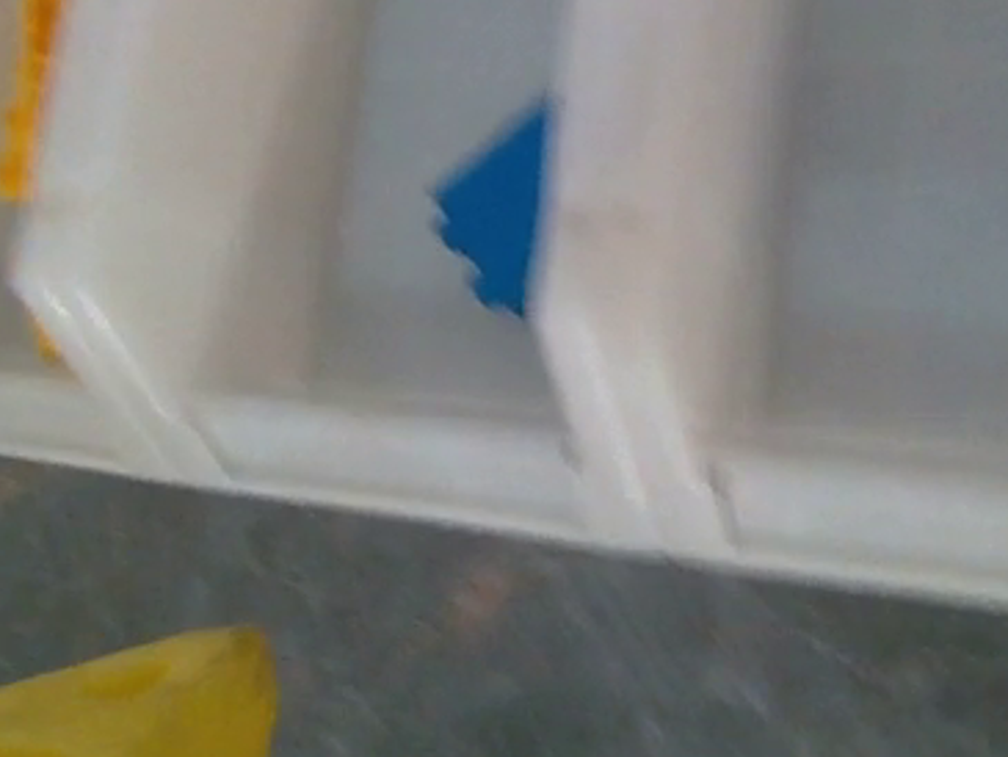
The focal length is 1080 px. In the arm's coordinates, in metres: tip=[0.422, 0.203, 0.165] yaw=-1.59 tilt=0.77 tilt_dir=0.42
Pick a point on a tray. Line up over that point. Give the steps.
Tray: at (664, 451)
Going straight down, the gripper lands at: (884, 598)
Error right in the picture ~ -0.033 m
Error up in the picture ~ 0.026 m
Picture right, in the arm's axes = (cos(yaw), sin(yaw)) = (cos(-1.59), sin(-1.59)) = (-0.019, -1.000)
Picture up, in the arm's axes = (-sin(yaw), cos(yaw)) = (1.000, -0.019)
Move = error right * picture right + error up * picture up = -0.033 * (-0.019, -1.000) + 0.026 * (1.000, -0.019) = (0.027, 0.033) m
Target = tip + move = (0.422, 0.203) + (0.027, 0.033) = (0.449, 0.236) m
Length of the move = sqrt(0.027**2 + 0.033**2) = 0.043 m
Lined up before moving (within 0.02 m)? 0.043 >= 0.02, so no
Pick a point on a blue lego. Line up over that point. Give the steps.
Blue lego: at (498, 208)
Going straight down, the gripper lands at: (884, 598)
Error right in the picture ~ -0.078 m
Error up in the picture ~ 0.081 m
Picture right, in the arm's axes = (cos(yaw), sin(yaw)) = (cos(-1.59), sin(-1.59)) = (-0.019, -1.000)
Picture up, in the arm's axes = (-sin(yaw), cos(yaw)) = (1.000, -0.019)
Move = error right * picture right + error up * picture up = -0.078 * (-0.019, -1.000) + 0.081 * (1.000, -0.019) = (0.082, 0.076) m
Target = tip + move = (0.422, 0.203) + (0.082, 0.076) = (0.504, 0.279) m
Length of the move = sqrt(0.082**2 + 0.076**2) = 0.112 m
Lined up before moving (within 0.02 m)? 0.112 >= 0.02, so no
